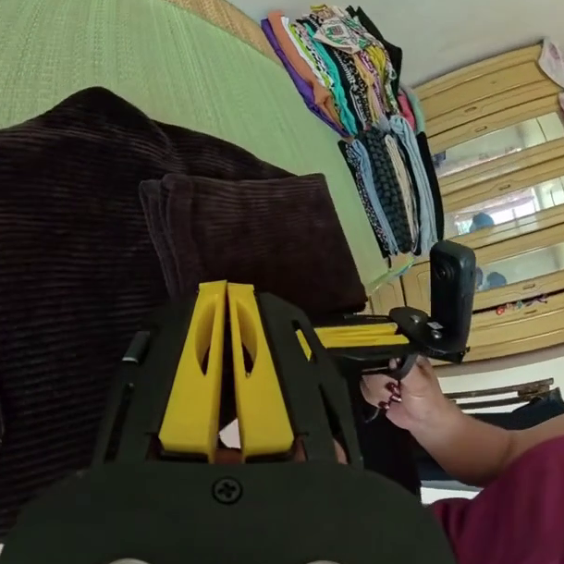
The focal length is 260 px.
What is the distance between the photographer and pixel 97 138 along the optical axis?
0.184 meters

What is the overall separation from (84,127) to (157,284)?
174mm

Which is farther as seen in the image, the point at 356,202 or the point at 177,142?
the point at 356,202

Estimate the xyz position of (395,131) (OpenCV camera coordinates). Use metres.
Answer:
(0.436, -0.542, 0.838)

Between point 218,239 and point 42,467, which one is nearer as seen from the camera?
point 42,467

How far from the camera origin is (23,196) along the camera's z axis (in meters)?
0.128

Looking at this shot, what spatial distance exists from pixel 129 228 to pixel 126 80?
25.7 cm

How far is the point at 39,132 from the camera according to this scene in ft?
0.437

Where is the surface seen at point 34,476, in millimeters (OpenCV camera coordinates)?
(-158, 133, 88)

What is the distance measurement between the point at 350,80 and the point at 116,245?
962mm

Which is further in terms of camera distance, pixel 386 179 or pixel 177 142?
pixel 386 179

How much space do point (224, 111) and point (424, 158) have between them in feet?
2.556

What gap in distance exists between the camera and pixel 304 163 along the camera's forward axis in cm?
65.2

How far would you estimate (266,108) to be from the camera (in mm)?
571

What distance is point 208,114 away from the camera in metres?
0.387

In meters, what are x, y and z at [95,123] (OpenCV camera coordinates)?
(-0.172, -0.161, 0.183)

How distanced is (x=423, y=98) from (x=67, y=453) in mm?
2482

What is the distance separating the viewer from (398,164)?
88.6 cm

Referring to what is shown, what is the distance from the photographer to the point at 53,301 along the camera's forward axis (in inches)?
5.49

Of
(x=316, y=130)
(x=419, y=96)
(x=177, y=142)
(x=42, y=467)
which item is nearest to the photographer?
(x=42, y=467)

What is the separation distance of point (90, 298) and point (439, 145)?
7.471 feet

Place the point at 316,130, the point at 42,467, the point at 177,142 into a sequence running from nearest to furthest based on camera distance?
the point at 42,467, the point at 177,142, the point at 316,130

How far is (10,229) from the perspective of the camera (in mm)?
118
